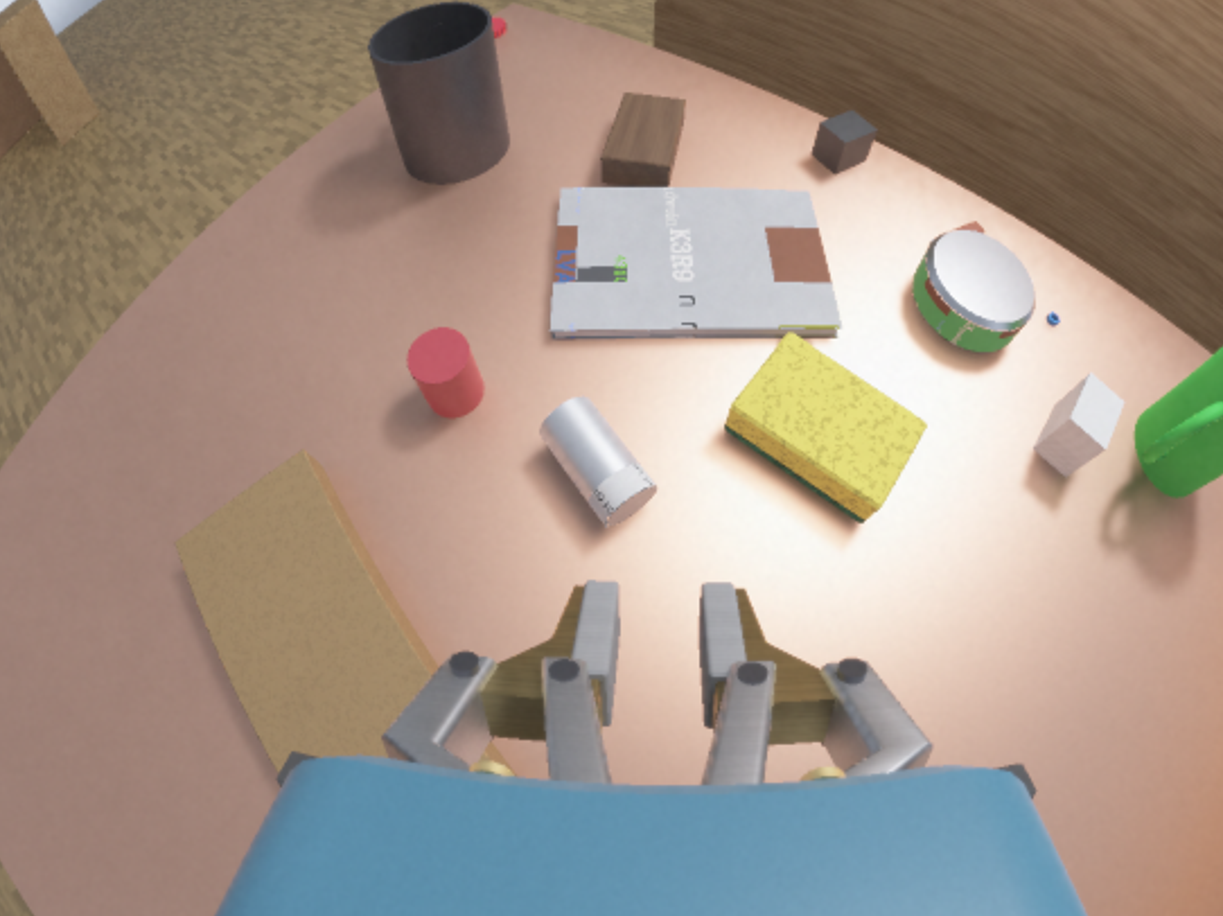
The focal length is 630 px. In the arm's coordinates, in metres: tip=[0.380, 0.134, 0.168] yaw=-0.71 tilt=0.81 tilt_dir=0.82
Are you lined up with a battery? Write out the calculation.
Battery: at (596, 461)
Spot straight below the gripper: (642, 667)
Offset right in the image ≈ -0.025 m
Offset up in the image ≈ 0.096 m
Image right, in the arm's axes = (cos(yaw), sin(yaw)) = (cos(-0.71), sin(-0.71)) = (0.758, -0.652)
Image up, in the arm's axes = (-sin(yaw), cos(yaw)) = (0.652, 0.758)
Move = offset right × image right + offset up × image up = -0.025 × (0.758, -0.652) + 0.096 × (0.652, 0.758) = (0.044, 0.089) m
New position = tip + move = (0.380, 0.134) + (0.044, 0.089) = (0.424, 0.223) m
Distance to move = √(0.044² + 0.089²) = 0.099 m
Lined up (within 0.02 m)? 0.099 ≥ 0.02, so no
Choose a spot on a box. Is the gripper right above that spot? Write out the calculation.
Box: at (305, 619)
Spot straight below the gripper: (642, 667)
Offset right in the image ≈ -0.167 m
Offset up in the image ≈ 0.006 m
Image right, in the arm's axes = (cos(yaw), sin(yaw)) = (cos(-0.71), sin(-0.71)) = (0.758, -0.652)
Image up, in the arm's axes = (-sin(yaw), cos(yaw)) = (0.652, 0.758)
Move = offset right × image right + offset up × image up = -0.167 × (0.758, -0.652) + 0.006 × (0.652, 0.758) = (-0.123, 0.113) m
New position = tip + move = (0.380, 0.134) + (-0.123, 0.113) = (0.257, 0.247) m
Distance to move = √((-0.123)² + 0.113²) = 0.167 m
Lined up (within 0.02 m)? 0.167 ≥ 0.02, so no
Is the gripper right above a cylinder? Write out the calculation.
Cylinder: at (445, 371)
Spot straight below the gripper: (642, 667)
Offset right in the image ≈ -0.106 m
Offset up in the image ≈ 0.139 m
Image right, in the arm's axes = (cos(yaw), sin(yaw)) = (cos(-0.71), sin(-0.71)) = (0.758, -0.652)
Image up, in the arm's axes = (-sin(yaw), cos(yaw)) = (0.652, 0.758)
Move = offset right × image right + offset up × image up = -0.106 × (0.758, -0.652) + 0.139 × (0.652, 0.758) = (0.010, 0.174) m
New position = tip + move = (0.380, 0.134) + (0.010, 0.174) = (0.390, 0.308) m
Distance to move = √(0.010² + 0.174²) = 0.174 m
Lined up (within 0.02 m)? 0.174 ≥ 0.02, so no
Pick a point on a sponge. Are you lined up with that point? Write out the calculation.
Sponge: at (826, 427)
Spot straight below the gripper: (642, 667)
Offset right in the image ≈ 0.093 m
Offset up in the image ≈ 0.120 m
Image right, in the arm's axes = (cos(yaw), sin(yaw)) = (cos(-0.71), sin(-0.71)) = (0.758, -0.652)
Image up, in the arm's axes = (-sin(yaw), cos(yaw)) = (0.652, 0.758)
Move = offset right × image right + offset up × image up = 0.093 × (0.758, -0.652) + 0.120 × (0.652, 0.758) = (0.149, 0.030) m
New position = tip + move = (0.380, 0.134) + (0.149, 0.030) = (0.529, 0.164) m
Distance to move = √(0.149² + 0.030²) = 0.152 m
Lined up (within 0.02 m)? 0.152 ≥ 0.02, so no
